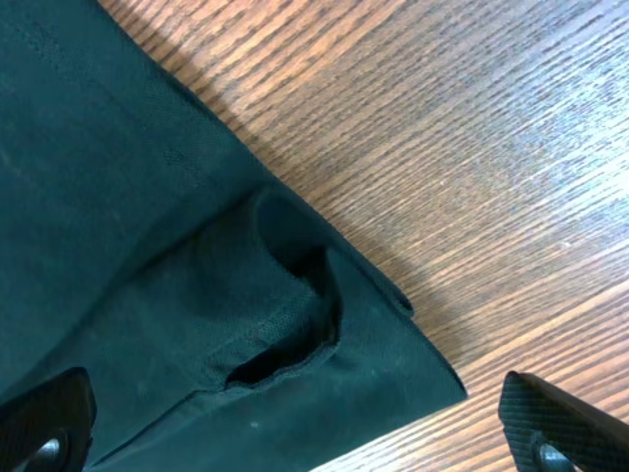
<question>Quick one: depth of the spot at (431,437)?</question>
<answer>18.3 cm</answer>
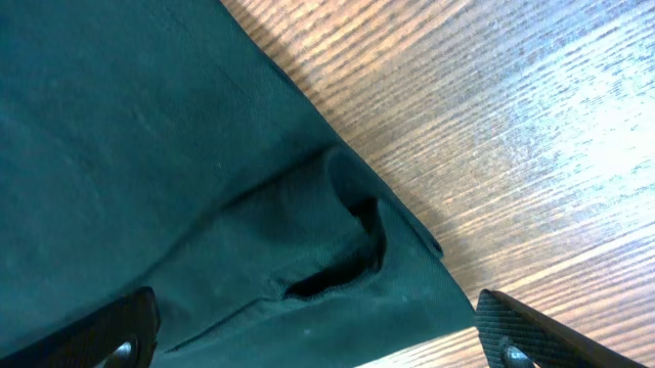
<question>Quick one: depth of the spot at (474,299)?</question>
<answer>16.3 cm</answer>
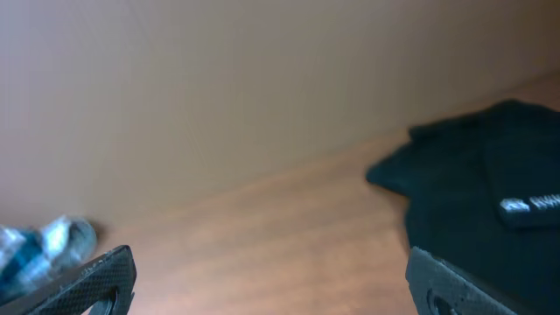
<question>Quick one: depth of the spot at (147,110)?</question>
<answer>59.9 cm</answer>
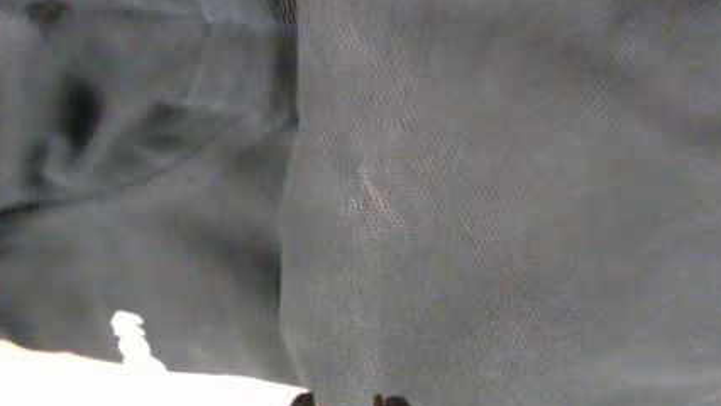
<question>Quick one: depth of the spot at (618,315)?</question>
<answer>13.4 cm</answer>
